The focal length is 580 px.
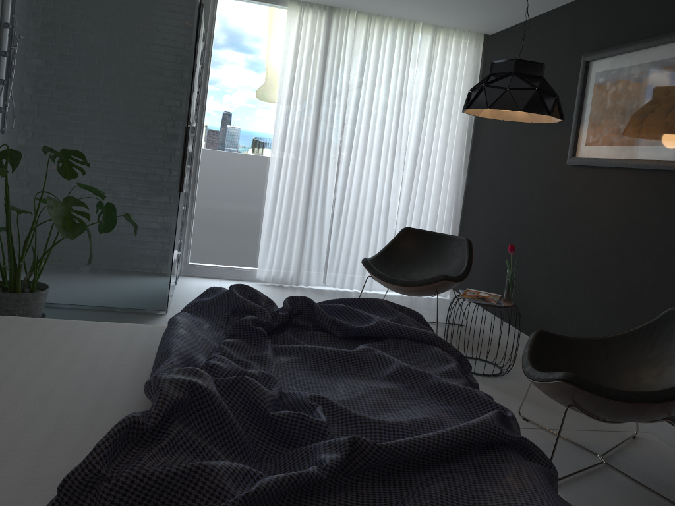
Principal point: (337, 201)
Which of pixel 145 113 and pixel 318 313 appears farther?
pixel 145 113

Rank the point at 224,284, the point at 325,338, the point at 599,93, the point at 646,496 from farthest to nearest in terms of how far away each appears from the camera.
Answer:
the point at 224,284 → the point at 599,93 → the point at 646,496 → the point at 325,338

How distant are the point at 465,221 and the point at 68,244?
11.0ft

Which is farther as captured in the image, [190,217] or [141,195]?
[190,217]

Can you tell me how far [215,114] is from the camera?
5.09 m

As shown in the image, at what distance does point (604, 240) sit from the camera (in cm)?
347

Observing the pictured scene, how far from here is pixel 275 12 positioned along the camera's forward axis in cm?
511

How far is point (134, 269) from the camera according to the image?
3863 millimetres

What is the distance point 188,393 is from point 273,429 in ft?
0.87

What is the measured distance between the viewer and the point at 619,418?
7.49 ft

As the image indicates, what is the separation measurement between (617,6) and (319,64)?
2452 mm

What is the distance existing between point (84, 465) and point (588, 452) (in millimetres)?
2370

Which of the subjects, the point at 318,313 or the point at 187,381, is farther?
the point at 318,313

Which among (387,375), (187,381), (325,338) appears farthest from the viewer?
(325,338)

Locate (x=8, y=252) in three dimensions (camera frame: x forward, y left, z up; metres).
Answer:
(3.03, 1.71, -0.27)

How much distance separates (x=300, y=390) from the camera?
167cm

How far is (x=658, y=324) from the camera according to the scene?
2769 millimetres

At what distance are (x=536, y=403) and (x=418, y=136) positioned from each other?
2757 millimetres

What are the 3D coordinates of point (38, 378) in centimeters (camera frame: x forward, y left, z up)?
(168, 86, -51)

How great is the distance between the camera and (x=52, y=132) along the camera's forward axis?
3688 millimetres

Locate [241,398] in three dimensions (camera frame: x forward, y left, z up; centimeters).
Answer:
(140, 23, -47)

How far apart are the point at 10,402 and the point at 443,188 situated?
14.4ft

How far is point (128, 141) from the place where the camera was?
12.4ft
